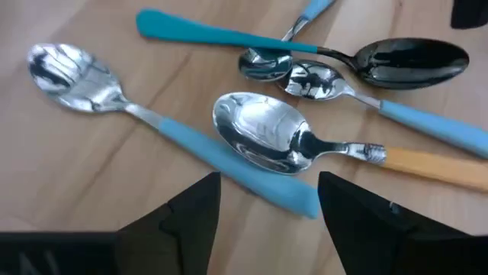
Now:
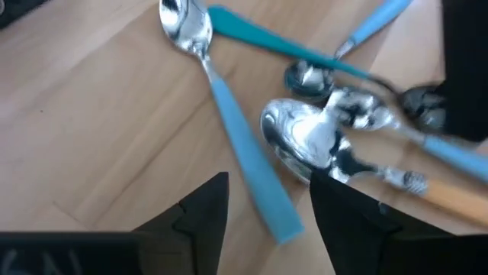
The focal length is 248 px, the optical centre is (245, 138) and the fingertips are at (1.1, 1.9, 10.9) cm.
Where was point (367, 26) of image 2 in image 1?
[319, 0]
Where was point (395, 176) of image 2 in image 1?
[355, 151]
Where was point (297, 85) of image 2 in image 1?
[253, 72]
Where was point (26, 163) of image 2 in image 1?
out of view
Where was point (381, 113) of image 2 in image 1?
[338, 83]
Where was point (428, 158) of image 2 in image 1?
[387, 121]
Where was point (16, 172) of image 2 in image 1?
out of view
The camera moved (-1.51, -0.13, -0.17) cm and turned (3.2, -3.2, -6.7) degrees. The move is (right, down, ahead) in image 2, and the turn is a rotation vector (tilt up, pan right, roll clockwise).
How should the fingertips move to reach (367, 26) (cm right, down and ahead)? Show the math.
In image 1: (319, 0)
Lens distortion: small
Corrected for the turn = (319, 0) rotated by (-3.2, 3.2, 6.7) degrees = (347, 25)
Disparity in x = 347 − 367 = -20 px
Pixels from centre = 347 − 245 = 102 px
Depth = (focal length × move right − pixels from centre × move ahead) ÷ disparity = (248 × (-1.51) − 102 × (-0.17)) ÷ (-20) = (-374.48 − (-17.34)) ÷ (-20) = -357.14 ÷ (-20) = 17.9 cm
Right of the camera = (x − centre x) × depth ÷ focal length = (367 − 245) × 17.9 ÷ 248 = 8.8 cm
Down from the camera = (y − centre y) × depth ÷ focal length = (26 − 138) × 17.9 ÷ 248 = -8.1 cm
Offset = (right, down, depth) − fingertips = (8.8, -8.1, 17.9) − (1.1, 1.9, 10.9) = (7.7, -10.0, 7.0) cm
Between the fingers? no
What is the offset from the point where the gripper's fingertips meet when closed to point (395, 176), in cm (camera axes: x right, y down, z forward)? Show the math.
In image 1: (355, 151)
Lens distortion: small
Corrected for the turn = (355, 151) rotated by (-3.2, 3.2, 6.7) degrees = (370, 179)
Disparity in x = 370 − 395 = -25 px
Pixels from centre = 370 − 245 = 125 px
Depth = (focal length × move right − pixels from centre × move ahead) ÷ disparity = (248 × (-1.51) − 125 × (-0.17)) ÷ (-25) = (-374.48 − (-21.25)) ÷ (-25) = -353.23 ÷ (-25) = 14.1 cm
Right of the camera = (x − centre x) × depth ÷ focal length = (395 − 245) × 14.1 ÷ 248 = 8.5 cm
Down from the camera = (y − centre y) × depth ÷ focal length = (176 − 138) × 14.1 ÷ 248 = 2.2 cm
Offset = (right, down, depth) − fingertips = (8.5, 2.2, 14.1) − (1.1, 1.9, 10.9) = (7.4, 0.3, 3.2) cm
Between the fingers? no
